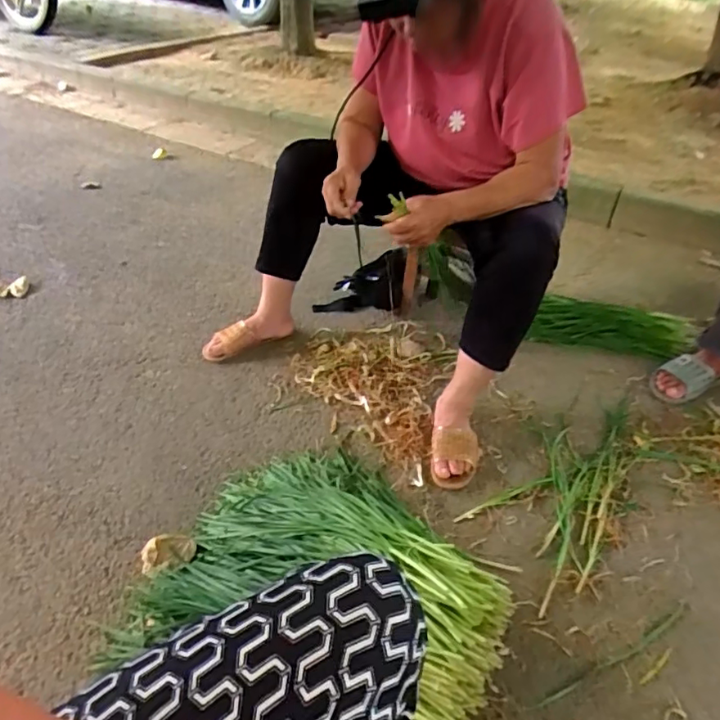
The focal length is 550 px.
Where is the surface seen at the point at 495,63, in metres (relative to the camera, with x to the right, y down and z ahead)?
(0.248, -0.544, 1.014)

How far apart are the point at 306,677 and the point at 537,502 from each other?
77.1 cm

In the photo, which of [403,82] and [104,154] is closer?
[403,82]

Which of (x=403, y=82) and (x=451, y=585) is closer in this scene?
(x=451, y=585)

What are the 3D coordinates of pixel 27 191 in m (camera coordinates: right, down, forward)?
(-1.275, -0.648, 2.121)

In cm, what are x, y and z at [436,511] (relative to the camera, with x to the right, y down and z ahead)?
(13.9, 27.6, 100.6)

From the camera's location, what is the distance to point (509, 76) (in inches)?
40.24

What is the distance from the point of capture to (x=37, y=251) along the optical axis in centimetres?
169.0

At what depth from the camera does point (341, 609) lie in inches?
14.62

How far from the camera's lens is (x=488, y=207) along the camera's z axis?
992 millimetres

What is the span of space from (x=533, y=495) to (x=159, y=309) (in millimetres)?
1045

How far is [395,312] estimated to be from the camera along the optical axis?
4.931 ft

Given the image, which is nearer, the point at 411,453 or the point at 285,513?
the point at 285,513

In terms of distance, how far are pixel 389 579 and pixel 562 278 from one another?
1.482m

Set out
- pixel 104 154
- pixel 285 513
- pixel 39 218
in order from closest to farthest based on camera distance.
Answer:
pixel 285 513 → pixel 39 218 → pixel 104 154

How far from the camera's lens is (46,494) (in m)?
0.992

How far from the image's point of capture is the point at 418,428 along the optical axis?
115.3cm

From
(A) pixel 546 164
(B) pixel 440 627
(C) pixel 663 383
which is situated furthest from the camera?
(C) pixel 663 383

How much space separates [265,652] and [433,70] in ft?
3.157

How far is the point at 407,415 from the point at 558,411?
338 millimetres

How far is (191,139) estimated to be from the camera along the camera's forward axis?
8.460 ft

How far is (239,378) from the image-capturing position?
1.244 meters

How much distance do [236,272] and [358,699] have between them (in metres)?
1.413
